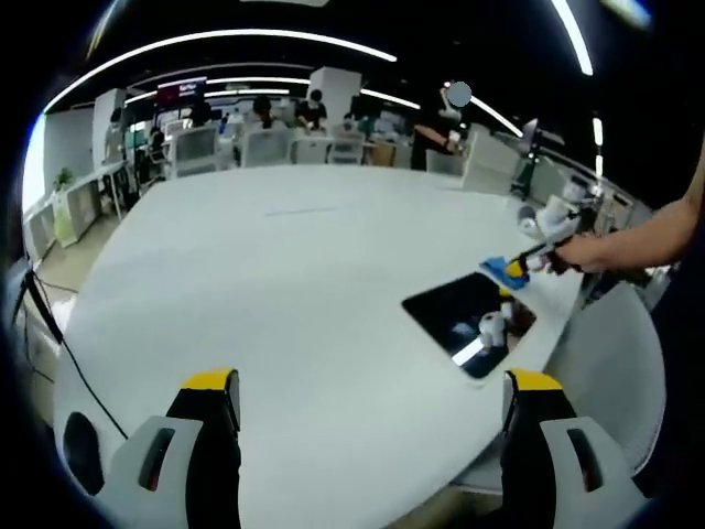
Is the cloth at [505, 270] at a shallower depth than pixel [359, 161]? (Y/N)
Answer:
Y
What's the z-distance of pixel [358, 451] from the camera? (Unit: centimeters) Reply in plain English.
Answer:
In this image, the depth of pixel [358, 451] is roughly 16.3 centimeters.
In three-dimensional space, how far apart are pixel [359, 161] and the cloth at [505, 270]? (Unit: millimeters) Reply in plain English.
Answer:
Pixel [359, 161] and the cloth at [505, 270] are 3566 millimeters apart.
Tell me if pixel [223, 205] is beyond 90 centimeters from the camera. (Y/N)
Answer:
N
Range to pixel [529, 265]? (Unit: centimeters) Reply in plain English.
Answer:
Pixel [529, 265] appears at a camera distance of 38.4 centimeters.
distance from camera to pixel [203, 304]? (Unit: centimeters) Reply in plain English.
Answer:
The range from the camera to pixel [203, 304] is 27.0 centimeters.
